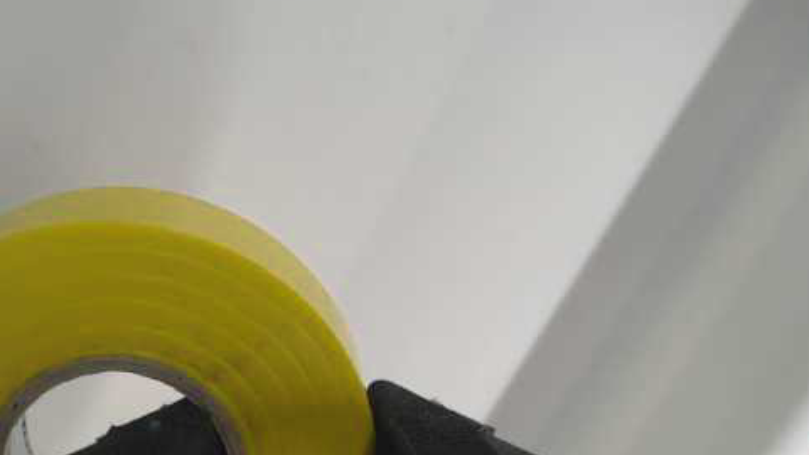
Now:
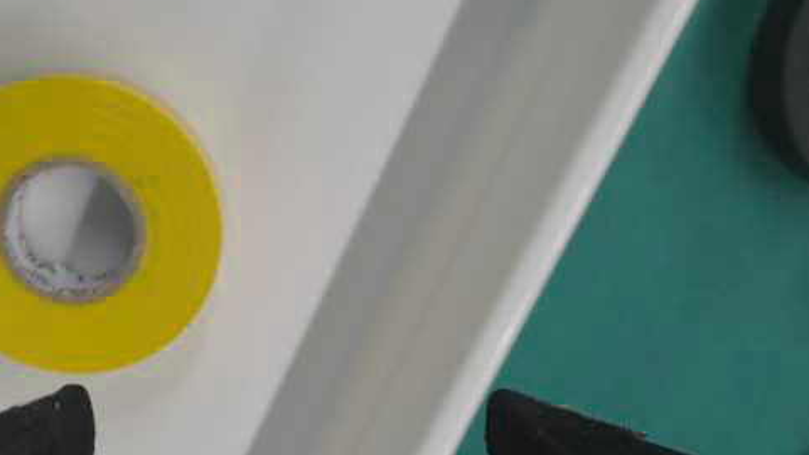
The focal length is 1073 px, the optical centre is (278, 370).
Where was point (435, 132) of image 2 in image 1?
[623, 277]
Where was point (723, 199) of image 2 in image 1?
out of view
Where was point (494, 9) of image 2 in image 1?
[717, 130]
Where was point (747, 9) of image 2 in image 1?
out of view
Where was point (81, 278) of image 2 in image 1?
hidden
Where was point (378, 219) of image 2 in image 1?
[537, 379]
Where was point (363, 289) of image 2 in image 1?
out of view
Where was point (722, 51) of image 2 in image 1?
out of view
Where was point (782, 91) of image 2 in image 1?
out of view
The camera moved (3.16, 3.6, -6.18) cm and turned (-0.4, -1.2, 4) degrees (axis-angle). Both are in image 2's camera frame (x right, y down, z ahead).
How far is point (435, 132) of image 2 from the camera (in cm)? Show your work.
Match in image 1: (623, 277)
Lens distortion: small
Without the rotation = (623, 277) rotated by (0.4, 1.2, -4) degrees = (641, 244)
Shift in x = 641 − 435 = 206 px
Pixels from centre = 641 − 278 = 363 px
Depth = (focal length × move right − pixels from centre × move ahead) ÷ shift = (1073 × 3.16 − 363 × (-6.18)) ÷ 206 = (3390.68 − (-2243.34)) ÷ 206 = 5634.02 ÷ 206 = 27.3 cm
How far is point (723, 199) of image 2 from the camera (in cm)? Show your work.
Match in image 1: out of view, so can't triangulate
Depth by eye ≈ 27.8 cm
